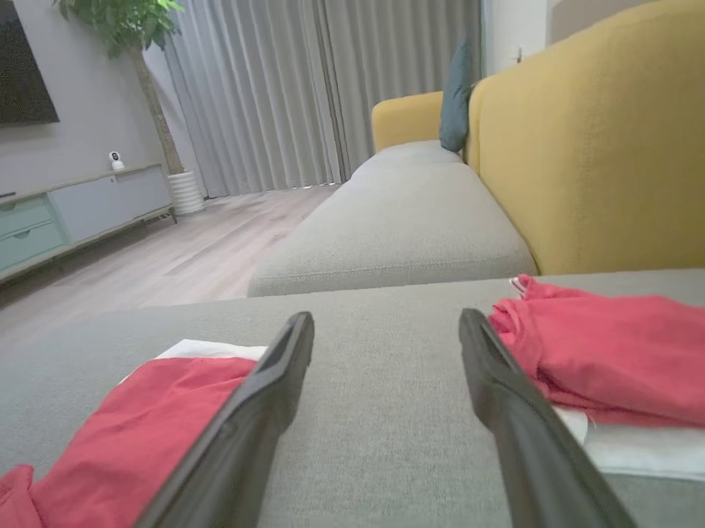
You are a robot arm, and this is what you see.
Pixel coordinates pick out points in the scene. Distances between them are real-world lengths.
From the point at (x=561, y=444) to the point at (x=484, y=338) it is 0.034 m.
From the point at (x=640, y=394) to the point at (x=396, y=248) it is 0.508 m.
From the point at (x=233, y=137) to the point at (x=223, y=150) it is 0.186 m.
The camera sees the point at (x=223, y=150) at a depth of 4.064 m.
In camera coordinates, the point at (x=396, y=248) has a depth of 0.680 m.
